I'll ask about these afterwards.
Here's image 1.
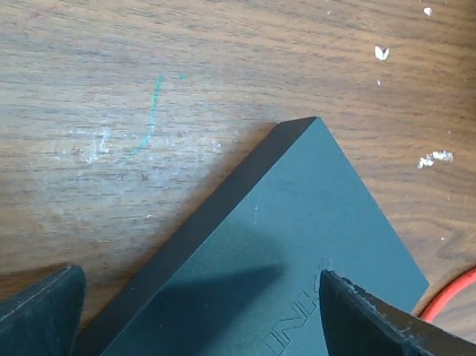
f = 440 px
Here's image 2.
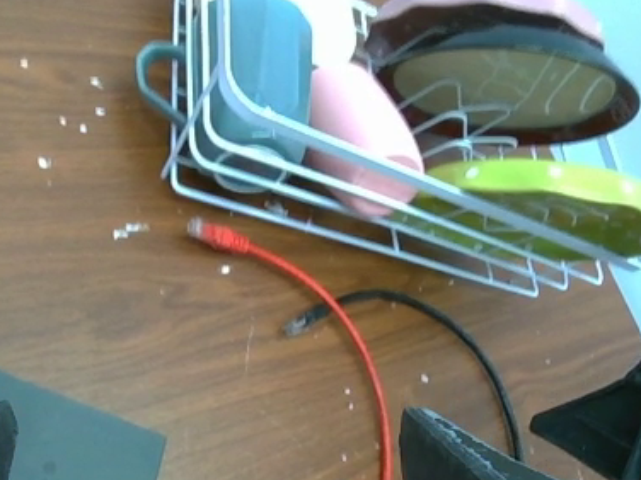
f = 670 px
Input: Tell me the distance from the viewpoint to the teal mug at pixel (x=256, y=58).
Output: About 401 millimetres.
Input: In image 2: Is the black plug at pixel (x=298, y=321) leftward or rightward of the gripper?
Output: Right, that's it.
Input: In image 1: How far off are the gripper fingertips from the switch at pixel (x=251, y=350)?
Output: The switch at pixel (x=251, y=350) is 34 millimetres away.
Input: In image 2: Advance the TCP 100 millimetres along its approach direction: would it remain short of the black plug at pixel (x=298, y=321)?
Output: yes
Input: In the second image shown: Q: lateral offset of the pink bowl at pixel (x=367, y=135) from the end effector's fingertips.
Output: 91 millimetres right, approximately.
